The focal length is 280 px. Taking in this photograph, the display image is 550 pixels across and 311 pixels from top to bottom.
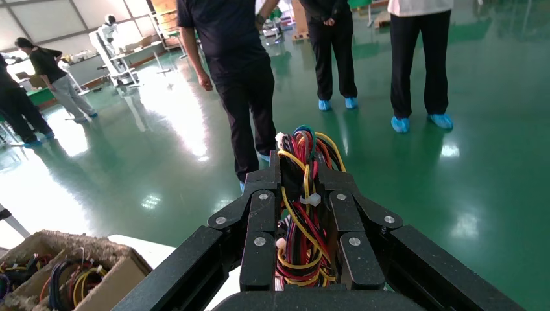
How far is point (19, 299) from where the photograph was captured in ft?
1.359

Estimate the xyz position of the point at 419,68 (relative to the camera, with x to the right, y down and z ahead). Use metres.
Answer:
(1.639, -1.037, 3.234)

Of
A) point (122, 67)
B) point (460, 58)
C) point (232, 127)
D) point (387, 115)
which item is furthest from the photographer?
point (122, 67)

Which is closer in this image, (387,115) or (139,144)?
(387,115)

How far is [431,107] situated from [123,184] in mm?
2667

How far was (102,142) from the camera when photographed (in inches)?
143.01

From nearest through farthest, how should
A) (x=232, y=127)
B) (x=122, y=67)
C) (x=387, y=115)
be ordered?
(x=232, y=127) → (x=387, y=115) → (x=122, y=67)

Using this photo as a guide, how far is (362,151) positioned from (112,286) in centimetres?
194.3

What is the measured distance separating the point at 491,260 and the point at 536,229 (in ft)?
0.967

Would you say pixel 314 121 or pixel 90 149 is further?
pixel 90 149

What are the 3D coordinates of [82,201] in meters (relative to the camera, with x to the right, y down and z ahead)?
(-1.719, 0.377, 2.466)

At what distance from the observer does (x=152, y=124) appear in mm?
3752

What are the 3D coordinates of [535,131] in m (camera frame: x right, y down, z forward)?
(1.711, -0.176, 1.859)

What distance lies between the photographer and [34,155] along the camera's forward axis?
371.9 centimetres

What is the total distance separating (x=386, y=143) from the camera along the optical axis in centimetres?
211.8

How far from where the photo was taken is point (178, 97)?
14.916 ft

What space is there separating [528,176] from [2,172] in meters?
5.172

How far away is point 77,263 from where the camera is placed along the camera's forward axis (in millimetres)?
429

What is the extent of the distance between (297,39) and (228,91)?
4.821 meters

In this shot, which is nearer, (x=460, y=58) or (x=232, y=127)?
(x=232, y=127)

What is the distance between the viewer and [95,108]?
518.8 cm

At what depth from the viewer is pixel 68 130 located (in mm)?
4404

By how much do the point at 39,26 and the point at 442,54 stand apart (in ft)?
22.625
